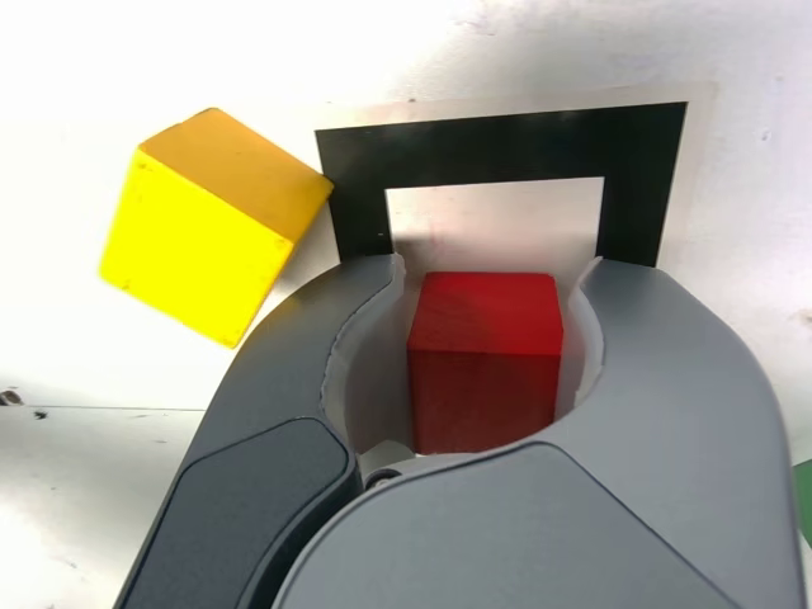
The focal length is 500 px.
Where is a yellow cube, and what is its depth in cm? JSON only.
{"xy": [218, 206], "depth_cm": 11.0}
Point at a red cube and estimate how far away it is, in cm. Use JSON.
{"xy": [486, 336], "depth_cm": 12.4}
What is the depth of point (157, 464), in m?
0.24
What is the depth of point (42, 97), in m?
0.14
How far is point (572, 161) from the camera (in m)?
0.14
